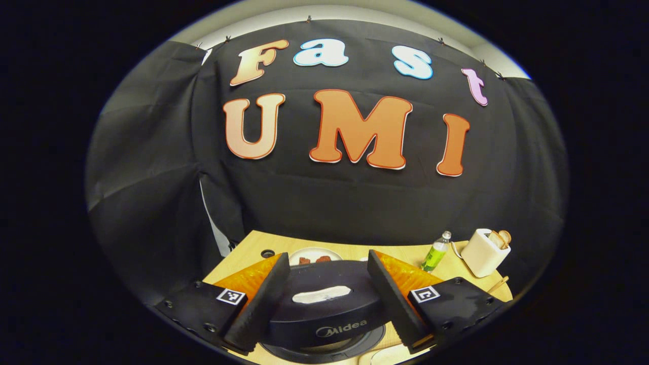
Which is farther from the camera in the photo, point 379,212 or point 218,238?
point 218,238

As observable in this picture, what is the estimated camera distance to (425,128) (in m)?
0.508

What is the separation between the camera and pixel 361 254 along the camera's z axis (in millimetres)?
599

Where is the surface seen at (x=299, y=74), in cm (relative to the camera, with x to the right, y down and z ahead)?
(-10.4, -50.7, 50.5)

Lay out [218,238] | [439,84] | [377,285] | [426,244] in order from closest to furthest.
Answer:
1. [377,285]
2. [439,84]
3. [426,244]
4. [218,238]

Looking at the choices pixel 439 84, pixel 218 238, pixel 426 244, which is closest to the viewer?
pixel 439 84

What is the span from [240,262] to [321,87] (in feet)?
2.677

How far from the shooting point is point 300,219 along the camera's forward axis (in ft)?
2.386

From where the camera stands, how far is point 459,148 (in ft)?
1.652

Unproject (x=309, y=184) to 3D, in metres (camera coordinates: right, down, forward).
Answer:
(-0.063, -0.006, 0.652)

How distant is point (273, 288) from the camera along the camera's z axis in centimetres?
9.2

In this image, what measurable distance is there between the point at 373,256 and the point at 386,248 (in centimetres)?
61.0

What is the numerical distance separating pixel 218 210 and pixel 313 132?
79.7cm

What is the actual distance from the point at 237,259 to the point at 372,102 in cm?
84.7

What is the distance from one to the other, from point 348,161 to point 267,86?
49.9 centimetres

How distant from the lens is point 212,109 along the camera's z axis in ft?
2.104

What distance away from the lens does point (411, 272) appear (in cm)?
9.3

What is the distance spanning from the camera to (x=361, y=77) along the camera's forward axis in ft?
1.581

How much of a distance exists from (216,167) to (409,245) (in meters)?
1.142

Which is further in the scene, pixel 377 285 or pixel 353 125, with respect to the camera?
pixel 353 125

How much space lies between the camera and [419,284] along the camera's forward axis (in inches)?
2.97

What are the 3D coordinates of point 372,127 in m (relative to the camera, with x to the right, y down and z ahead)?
(0.173, -0.239, 0.536)

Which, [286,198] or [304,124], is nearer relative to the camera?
[304,124]
